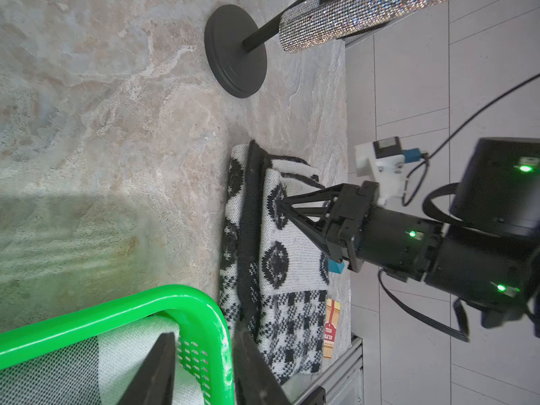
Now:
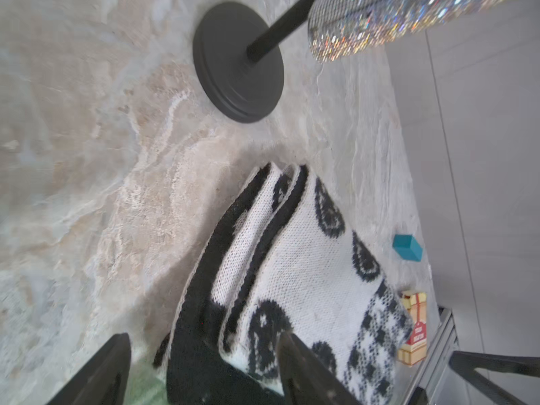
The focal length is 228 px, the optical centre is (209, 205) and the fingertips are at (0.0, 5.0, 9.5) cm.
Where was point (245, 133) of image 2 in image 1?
[228, 100]
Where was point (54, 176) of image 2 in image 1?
[84, 43]
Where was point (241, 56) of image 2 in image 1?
[238, 45]
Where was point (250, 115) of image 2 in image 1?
[238, 88]
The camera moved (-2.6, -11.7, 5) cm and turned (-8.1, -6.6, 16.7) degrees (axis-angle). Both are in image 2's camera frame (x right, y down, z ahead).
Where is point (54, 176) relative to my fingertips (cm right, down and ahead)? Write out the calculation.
Same point in image 1: (84, 43)
Lens distortion: small, but non-square pixels can throw off triangulation
Depth by eye: about 15.9 cm
Right of the camera = (x - centre x) * depth / focal length = (54 - 209) * 15.9 / 228 = -10.8 cm
Down from the camera = (y - centre y) * depth / focal length = (176 - 205) * 15.9 / 228 = -2.0 cm
From the fingertips = (right, down, depth) - fingertips = (-10.8, -2.0, 15.9) - (0.0, 5.0, 9.5) = (-10.8, -7.0, 6.4) cm
Would closing now pinch that exact spot? no
